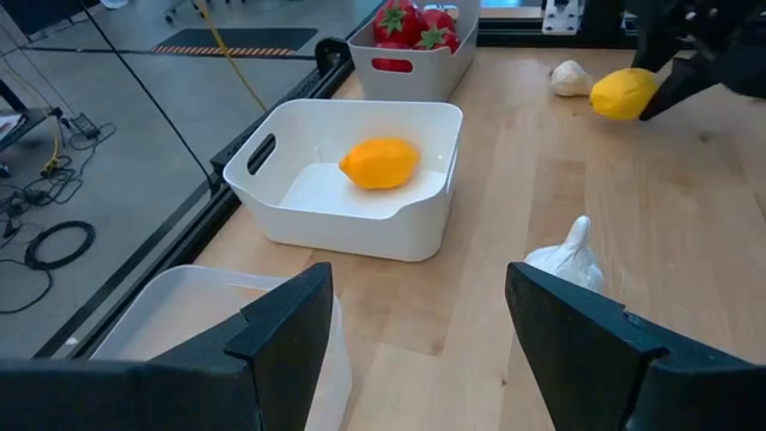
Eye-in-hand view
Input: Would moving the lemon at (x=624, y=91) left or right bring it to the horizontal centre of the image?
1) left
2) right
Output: 1) left
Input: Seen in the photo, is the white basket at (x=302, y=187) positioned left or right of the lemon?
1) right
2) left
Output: 2) left
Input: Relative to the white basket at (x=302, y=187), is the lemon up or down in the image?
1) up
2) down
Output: 1) up
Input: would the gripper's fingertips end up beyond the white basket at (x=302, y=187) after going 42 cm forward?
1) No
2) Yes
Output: 2) Yes
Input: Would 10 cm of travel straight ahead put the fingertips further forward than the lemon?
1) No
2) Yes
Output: 1) No
